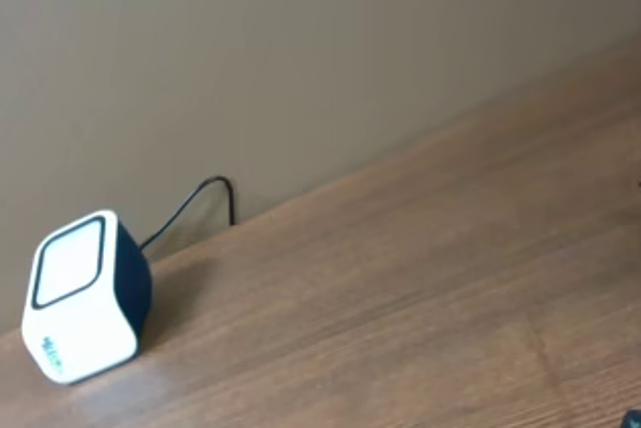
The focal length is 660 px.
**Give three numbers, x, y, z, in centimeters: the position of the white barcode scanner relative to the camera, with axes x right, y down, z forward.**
(-16.3, 6.5, 52.6)

